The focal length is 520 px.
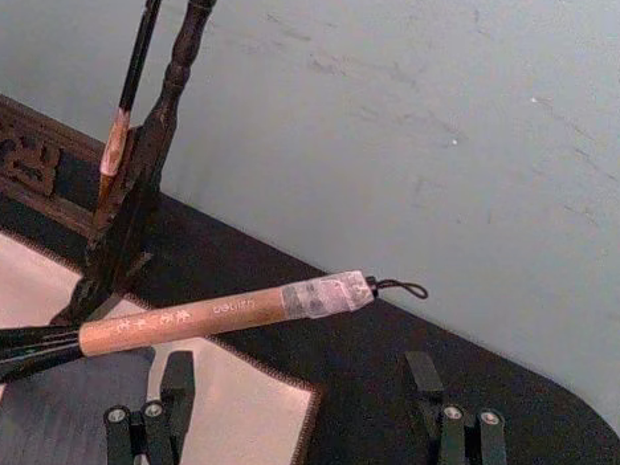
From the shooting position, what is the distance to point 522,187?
42.3cm

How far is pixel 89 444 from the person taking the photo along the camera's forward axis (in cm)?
21.0

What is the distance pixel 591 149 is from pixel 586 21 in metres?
0.093

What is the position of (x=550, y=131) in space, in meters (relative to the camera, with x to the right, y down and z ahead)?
(0.181, -0.077, 0.402)

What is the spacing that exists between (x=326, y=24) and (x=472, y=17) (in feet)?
0.354

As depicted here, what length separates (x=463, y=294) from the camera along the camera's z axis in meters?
0.471

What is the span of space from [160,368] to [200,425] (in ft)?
0.142

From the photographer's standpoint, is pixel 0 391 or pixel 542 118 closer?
pixel 0 391

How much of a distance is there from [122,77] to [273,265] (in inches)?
8.55

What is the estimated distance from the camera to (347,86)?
0.418 meters

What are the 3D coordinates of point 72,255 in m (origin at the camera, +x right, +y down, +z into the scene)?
(-0.167, 0.016, 0.356)

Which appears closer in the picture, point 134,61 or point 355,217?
point 134,61

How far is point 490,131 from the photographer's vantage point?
1.348 feet

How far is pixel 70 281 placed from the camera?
337 mm

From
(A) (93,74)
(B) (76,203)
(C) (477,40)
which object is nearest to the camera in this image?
(B) (76,203)

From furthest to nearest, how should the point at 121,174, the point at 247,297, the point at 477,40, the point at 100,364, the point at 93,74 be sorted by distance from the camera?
the point at 93,74, the point at 477,40, the point at 121,174, the point at 100,364, the point at 247,297

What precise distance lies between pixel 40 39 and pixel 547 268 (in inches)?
19.36

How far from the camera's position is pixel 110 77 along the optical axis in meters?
0.456

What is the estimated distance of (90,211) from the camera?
1.016 ft

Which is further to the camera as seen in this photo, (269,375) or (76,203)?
(269,375)

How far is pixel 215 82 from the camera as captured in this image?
17.27 inches

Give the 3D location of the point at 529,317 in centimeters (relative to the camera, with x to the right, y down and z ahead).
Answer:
(18.8, 7.2, 46.7)

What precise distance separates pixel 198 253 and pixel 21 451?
24.1 cm
